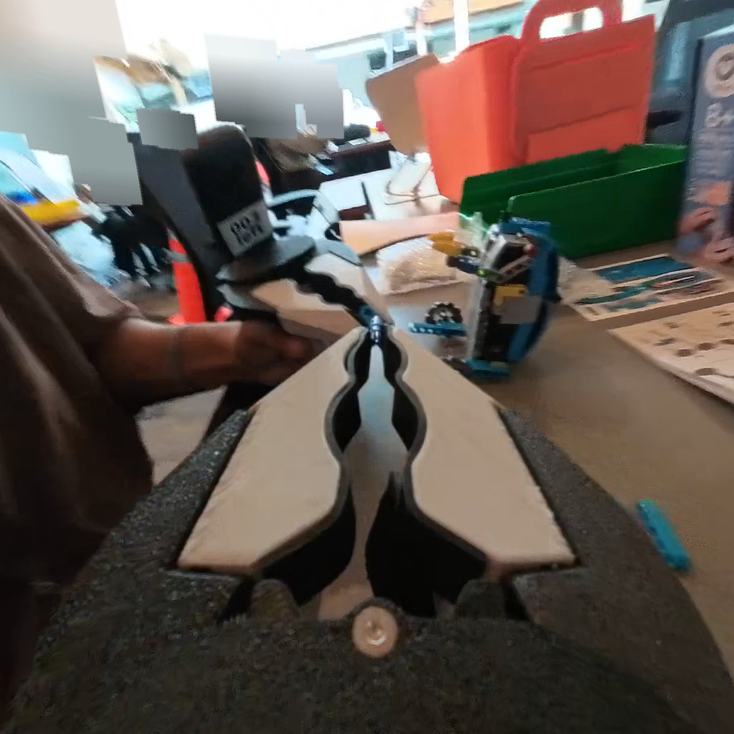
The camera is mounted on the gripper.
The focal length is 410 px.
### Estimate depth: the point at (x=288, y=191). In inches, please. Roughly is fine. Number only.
117

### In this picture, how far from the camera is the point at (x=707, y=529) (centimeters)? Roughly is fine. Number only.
21

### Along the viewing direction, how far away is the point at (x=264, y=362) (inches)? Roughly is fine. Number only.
14

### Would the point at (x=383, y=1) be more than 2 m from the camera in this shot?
yes

